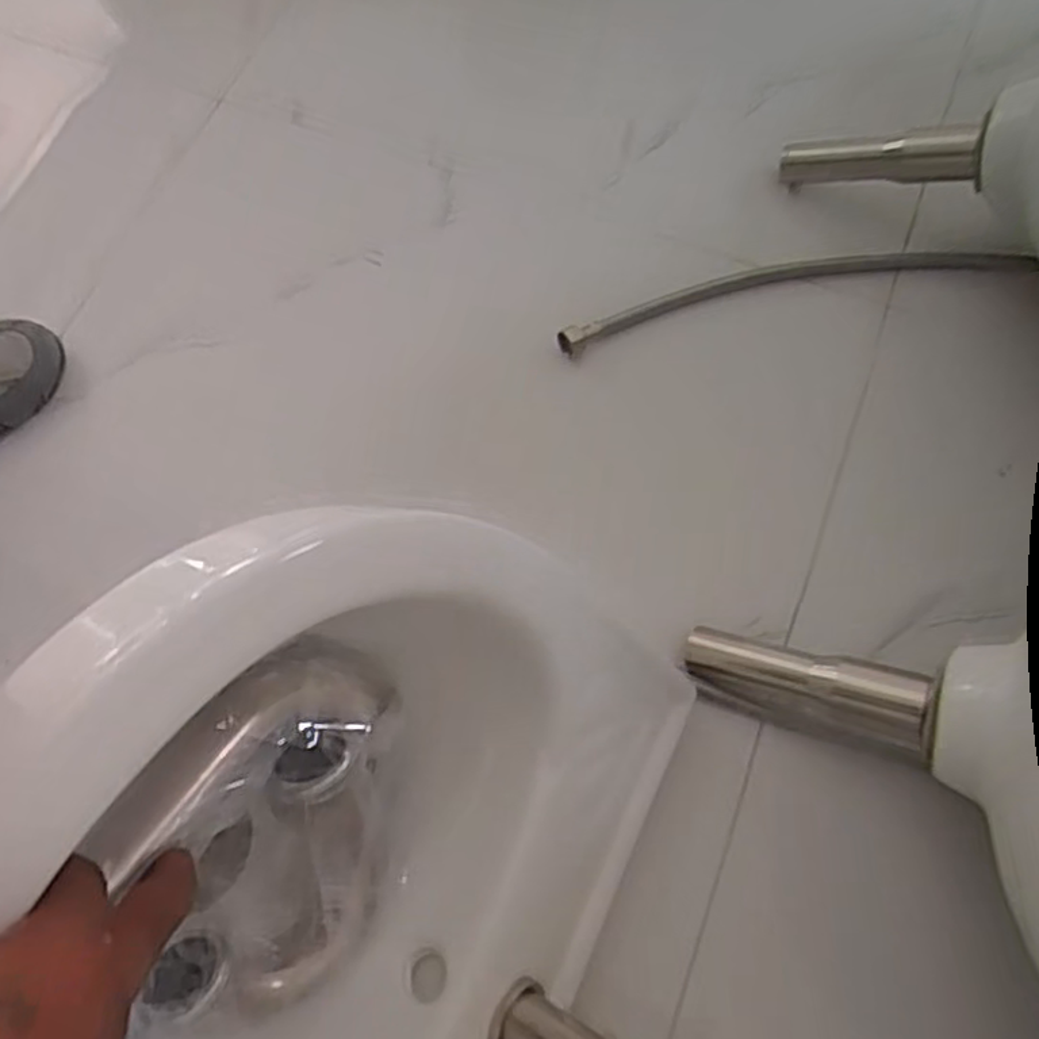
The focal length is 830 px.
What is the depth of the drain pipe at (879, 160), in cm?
66.1
